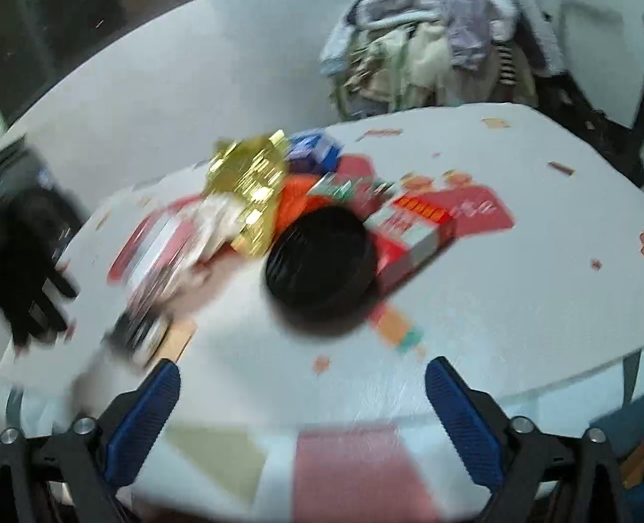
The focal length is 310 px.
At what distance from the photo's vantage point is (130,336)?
0.749 ft

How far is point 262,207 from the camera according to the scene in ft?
0.930

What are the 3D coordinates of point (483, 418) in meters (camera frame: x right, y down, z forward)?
(0.047, 0.044, 0.070)

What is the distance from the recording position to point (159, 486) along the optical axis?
5.93 inches

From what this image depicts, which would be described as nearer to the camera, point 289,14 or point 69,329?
point 69,329

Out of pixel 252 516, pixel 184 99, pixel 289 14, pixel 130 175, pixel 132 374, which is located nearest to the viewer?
pixel 252 516

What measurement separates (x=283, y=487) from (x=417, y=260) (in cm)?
18.0

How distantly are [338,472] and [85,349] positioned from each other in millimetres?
301

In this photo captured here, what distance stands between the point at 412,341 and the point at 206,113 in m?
1.180

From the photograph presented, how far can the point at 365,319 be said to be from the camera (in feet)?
0.688

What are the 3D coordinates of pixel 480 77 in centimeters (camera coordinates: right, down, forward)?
(40.1, -46.3, 59.5)

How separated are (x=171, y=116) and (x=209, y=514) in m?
1.253

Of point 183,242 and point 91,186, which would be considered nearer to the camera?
point 183,242

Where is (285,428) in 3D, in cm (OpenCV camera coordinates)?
(-2.1, 10.1, 16.6)

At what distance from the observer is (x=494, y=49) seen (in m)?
0.548

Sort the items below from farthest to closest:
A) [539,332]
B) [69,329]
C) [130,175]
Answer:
[130,175] > [69,329] > [539,332]

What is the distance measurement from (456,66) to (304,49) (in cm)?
65.2

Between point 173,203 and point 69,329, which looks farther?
point 173,203

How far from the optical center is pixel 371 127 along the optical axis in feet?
1.572

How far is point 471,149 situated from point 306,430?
0.375m

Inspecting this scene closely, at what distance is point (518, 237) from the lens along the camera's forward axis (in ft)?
0.740

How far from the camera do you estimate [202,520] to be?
0.435 ft

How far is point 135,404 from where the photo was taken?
72 mm
